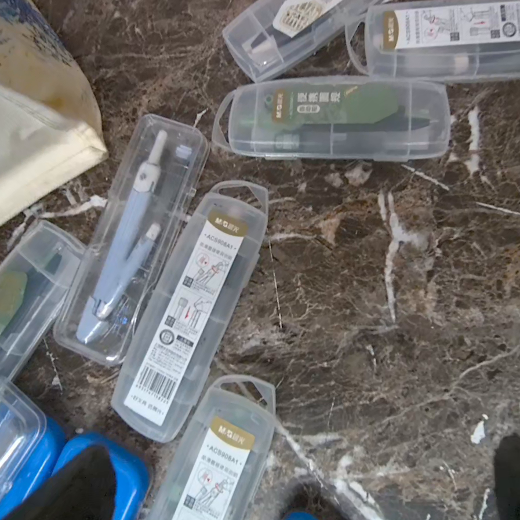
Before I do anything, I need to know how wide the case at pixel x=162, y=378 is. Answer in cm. 4.5 centimetres.
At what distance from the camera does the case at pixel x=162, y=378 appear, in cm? 20.9 centimetres.
